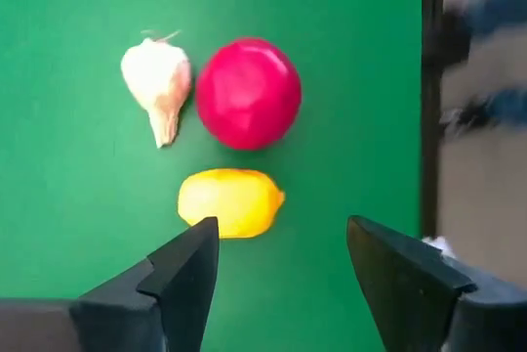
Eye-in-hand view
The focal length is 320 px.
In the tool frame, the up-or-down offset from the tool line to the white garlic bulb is 4.7 cm up.
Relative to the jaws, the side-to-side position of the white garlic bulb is 7.0 cm left.
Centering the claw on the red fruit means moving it 1.2 cm left and 4.0 cm up.
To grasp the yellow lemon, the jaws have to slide left.
